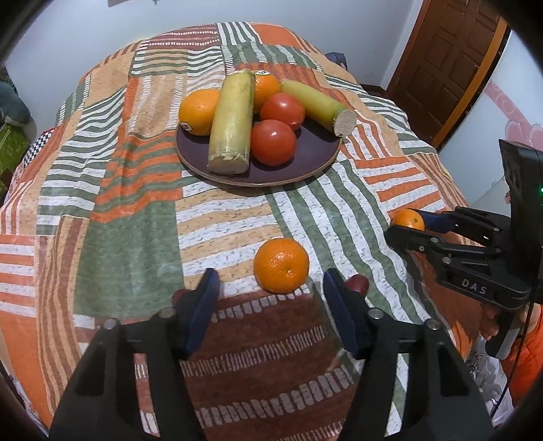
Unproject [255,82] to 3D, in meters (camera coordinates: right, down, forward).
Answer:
(-0.018, -0.144, 0.186)

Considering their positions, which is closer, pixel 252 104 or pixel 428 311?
pixel 428 311

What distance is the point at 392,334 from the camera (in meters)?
0.059

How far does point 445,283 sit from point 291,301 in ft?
0.359

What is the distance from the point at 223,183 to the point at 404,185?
20.3cm

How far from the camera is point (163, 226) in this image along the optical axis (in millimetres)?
162

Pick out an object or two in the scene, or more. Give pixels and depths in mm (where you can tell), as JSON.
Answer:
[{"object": "wooden door", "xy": [451, 64]}, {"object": "dark purple plate", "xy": [316, 159], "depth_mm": 204}, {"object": "loose orange", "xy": [281, 265], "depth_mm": 124}]

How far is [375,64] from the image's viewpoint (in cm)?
138.5

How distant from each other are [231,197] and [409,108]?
6.950 ft

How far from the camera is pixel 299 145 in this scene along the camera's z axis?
0.740 feet

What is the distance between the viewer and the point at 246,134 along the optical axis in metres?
0.169

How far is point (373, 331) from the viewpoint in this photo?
6.5 cm

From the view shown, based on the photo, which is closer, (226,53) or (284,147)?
(284,147)

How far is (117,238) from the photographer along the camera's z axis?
0.154 meters

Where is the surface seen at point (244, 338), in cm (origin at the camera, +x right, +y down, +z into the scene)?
(-1.8, 7.9, 12.0)

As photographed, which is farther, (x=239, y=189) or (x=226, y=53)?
(x=226, y=53)

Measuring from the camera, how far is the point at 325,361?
0.369 ft
